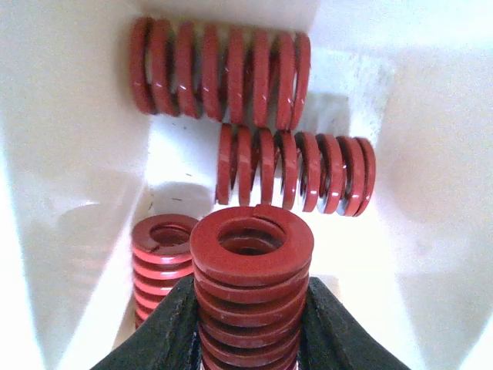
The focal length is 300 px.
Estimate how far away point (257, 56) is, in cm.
8.5
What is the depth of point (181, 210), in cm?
13.1
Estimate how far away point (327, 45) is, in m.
0.106
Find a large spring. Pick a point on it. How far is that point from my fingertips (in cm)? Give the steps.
Where the fingertips would meet: at (253, 294), depth ≈ 9.5 cm
Large spring: at (177, 79), depth ≈ 8.7 cm
Forward = object depth - fingertip depth = 8.7 - 9.5 = -0.8 cm
Right of the fingertips ≈ -2.2 cm
Down from the fingertips ≈ -6.5 cm
Total distance = sqrt(forward^2 + right^2 + down^2) = sqrt((-0.8)^2 + (-2.2)^2 + (-6.5)^2) = 6.9 cm
